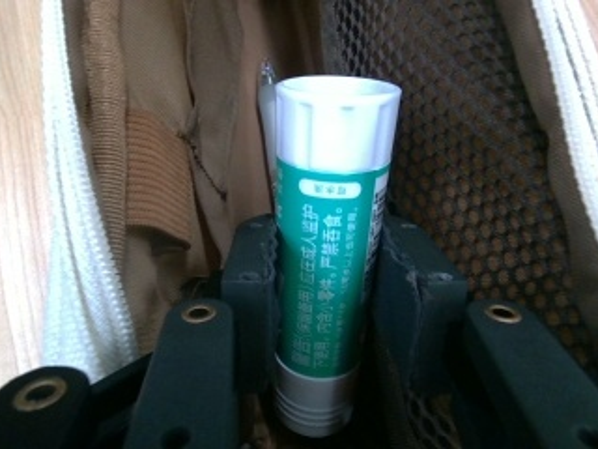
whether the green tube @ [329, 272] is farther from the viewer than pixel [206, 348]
yes
